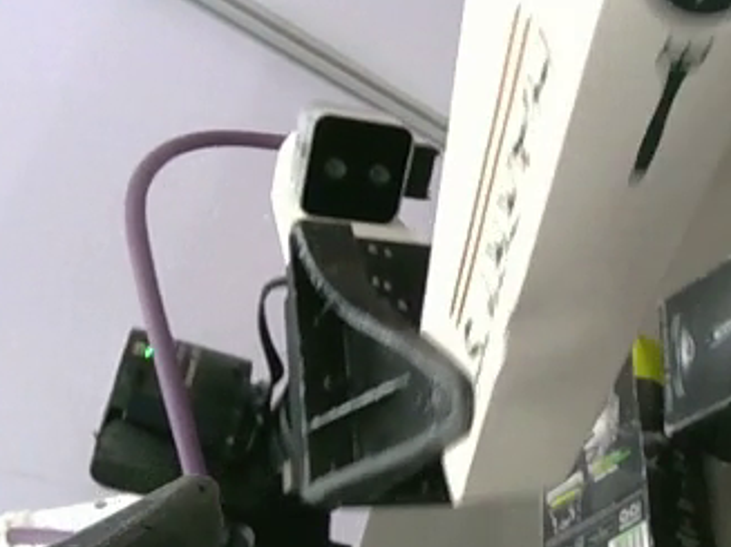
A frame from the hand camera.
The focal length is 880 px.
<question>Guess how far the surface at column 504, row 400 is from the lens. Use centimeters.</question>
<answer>20.0 cm</answer>
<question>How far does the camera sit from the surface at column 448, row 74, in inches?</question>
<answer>44.1 in</answer>
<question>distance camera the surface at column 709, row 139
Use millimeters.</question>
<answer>141 mm</answer>
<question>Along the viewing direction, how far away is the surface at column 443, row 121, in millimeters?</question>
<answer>1192 mm</answer>
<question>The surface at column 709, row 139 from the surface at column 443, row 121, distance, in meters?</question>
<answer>1.068 m</answer>
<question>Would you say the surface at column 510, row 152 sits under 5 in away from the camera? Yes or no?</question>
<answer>no</answer>
